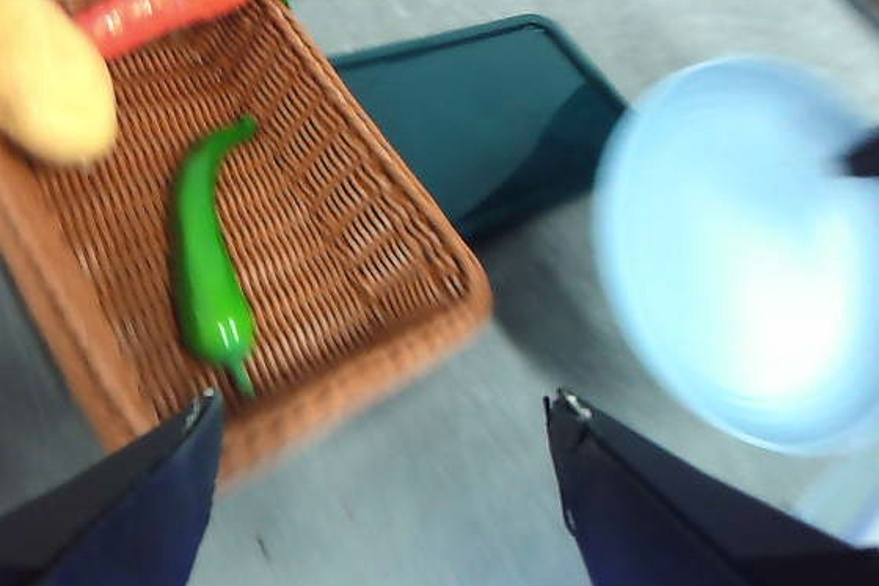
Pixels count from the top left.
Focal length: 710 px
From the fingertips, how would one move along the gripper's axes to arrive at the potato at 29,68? 16.1 cm to the left; 4.5 cm up; 21.7 cm forward
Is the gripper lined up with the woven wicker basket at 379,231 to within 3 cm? no
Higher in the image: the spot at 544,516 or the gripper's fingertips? the gripper's fingertips
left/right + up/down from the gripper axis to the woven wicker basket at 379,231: 0.5 cm to the left; 4.4 cm down
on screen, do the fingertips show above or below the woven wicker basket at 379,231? below
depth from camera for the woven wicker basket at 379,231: 38.8 cm
